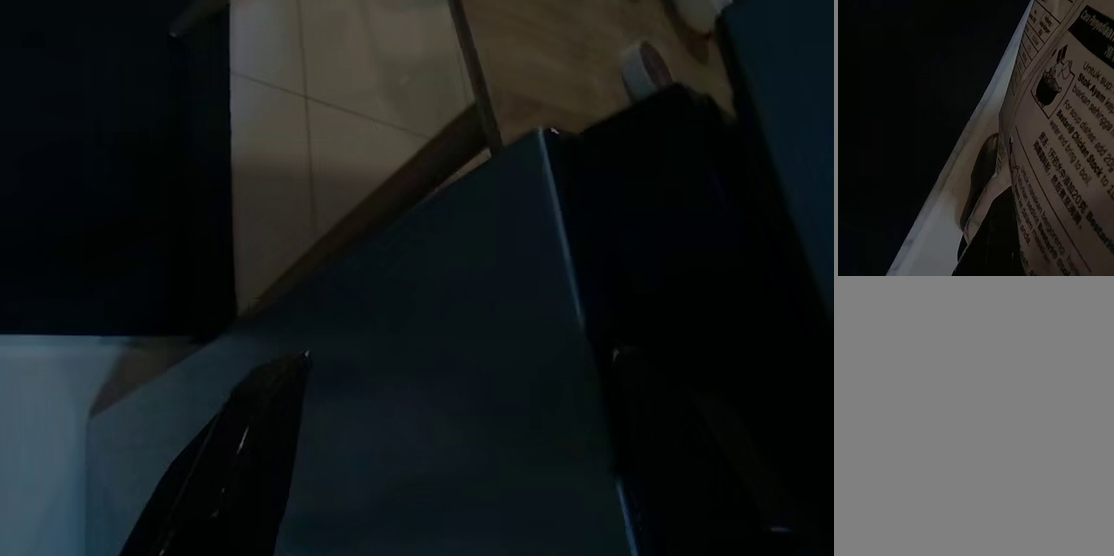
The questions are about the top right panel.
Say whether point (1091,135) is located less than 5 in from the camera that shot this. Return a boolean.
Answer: true
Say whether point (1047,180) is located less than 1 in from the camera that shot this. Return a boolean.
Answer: false
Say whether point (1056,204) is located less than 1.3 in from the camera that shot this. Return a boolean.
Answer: false
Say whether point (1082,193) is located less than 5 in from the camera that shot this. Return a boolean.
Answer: true
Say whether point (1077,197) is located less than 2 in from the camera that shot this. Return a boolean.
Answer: false
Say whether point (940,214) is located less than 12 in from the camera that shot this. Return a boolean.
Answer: false
